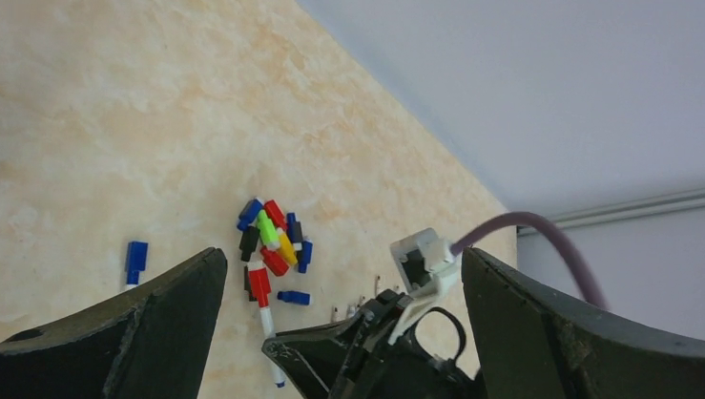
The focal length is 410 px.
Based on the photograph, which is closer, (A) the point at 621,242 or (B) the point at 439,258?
(B) the point at 439,258

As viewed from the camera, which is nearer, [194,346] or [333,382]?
[194,346]

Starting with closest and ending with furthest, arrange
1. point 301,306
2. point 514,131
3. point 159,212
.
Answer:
point 159,212, point 301,306, point 514,131

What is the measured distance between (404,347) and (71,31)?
35.8 centimetres

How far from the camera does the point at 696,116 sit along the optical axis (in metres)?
0.616

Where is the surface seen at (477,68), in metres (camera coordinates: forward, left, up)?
(0.601, -0.181, 0.190)

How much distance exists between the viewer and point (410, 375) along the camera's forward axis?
28.3cm

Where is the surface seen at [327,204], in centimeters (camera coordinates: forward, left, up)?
(49.7, 3.0, -0.6)

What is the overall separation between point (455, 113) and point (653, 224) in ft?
1.538

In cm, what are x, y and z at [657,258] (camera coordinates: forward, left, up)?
(77.2, -56.8, -10.9)

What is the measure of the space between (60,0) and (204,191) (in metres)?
0.189

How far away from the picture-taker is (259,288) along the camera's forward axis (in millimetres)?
383

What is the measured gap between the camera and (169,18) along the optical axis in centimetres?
39.1

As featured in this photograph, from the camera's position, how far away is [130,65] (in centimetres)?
35.1

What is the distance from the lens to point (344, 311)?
1.571 ft

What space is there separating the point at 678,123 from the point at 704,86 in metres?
0.078

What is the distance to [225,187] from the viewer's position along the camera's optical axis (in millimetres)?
397

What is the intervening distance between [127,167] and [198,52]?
14.5 centimetres

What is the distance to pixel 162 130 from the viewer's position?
0.361 m

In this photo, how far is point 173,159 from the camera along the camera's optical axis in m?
0.363

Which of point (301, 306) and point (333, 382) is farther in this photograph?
point (301, 306)

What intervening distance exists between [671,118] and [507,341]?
69.7 centimetres

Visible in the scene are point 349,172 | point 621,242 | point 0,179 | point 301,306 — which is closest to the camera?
point 0,179
